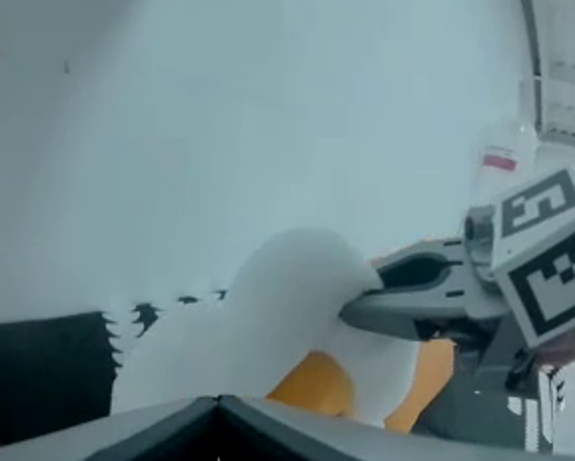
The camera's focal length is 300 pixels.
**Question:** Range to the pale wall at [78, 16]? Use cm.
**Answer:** That's 22.8 cm.

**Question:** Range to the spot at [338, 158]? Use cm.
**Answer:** That's 60.1 cm.

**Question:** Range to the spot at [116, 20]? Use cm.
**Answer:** That's 25.7 cm.

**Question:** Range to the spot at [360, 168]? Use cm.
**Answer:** That's 67.2 cm.

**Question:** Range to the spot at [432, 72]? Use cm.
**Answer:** That's 86.2 cm.

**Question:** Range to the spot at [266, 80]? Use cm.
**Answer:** That's 42.5 cm.

